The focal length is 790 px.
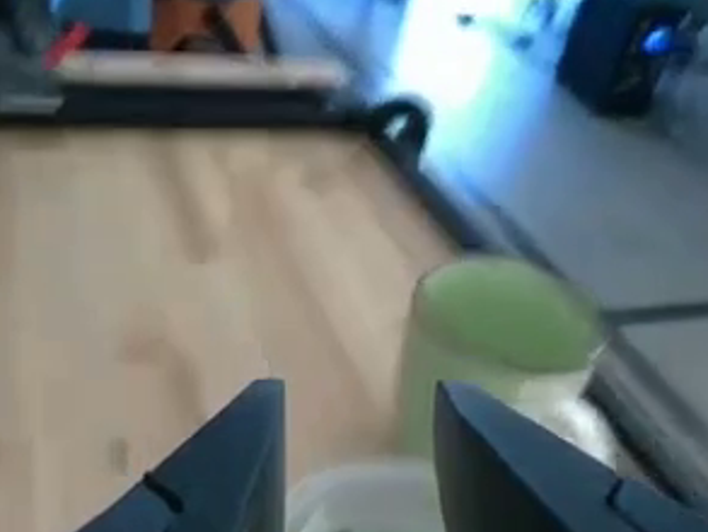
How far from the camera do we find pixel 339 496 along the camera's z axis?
0.286 m

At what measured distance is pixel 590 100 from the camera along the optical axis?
3657mm

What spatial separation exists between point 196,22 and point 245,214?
84.24 inches

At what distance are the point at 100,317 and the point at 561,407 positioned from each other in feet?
0.895

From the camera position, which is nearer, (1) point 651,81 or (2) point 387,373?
(2) point 387,373

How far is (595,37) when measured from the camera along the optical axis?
365.2cm

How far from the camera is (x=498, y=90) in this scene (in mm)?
3667

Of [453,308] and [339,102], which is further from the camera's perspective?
[339,102]

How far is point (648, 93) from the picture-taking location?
3.665 metres

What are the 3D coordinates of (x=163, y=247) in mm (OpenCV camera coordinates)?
(-134, -12, 542)

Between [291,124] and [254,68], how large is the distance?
113 millimetres

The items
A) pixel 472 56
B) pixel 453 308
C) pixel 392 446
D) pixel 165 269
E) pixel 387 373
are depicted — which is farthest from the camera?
pixel 472 56

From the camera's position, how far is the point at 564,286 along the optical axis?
1.298ft

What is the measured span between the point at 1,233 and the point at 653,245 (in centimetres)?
247.3

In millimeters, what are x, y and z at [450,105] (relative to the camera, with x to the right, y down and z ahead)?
(405, -684, 3423)

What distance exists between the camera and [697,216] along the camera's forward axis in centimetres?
290.6

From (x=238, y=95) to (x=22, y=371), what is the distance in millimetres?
405

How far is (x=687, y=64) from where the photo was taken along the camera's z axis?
3.874 metres

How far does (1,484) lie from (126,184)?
0.997 feet

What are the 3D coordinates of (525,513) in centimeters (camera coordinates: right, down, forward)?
(1.7, 2.5, 7.9)

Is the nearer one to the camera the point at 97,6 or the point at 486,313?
the point at 486,313

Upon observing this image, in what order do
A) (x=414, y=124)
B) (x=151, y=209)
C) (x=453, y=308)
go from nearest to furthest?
(x=453, y=308) → (x=151, y=209) → (x=414, y=124)

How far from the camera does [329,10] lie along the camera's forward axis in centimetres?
418.1
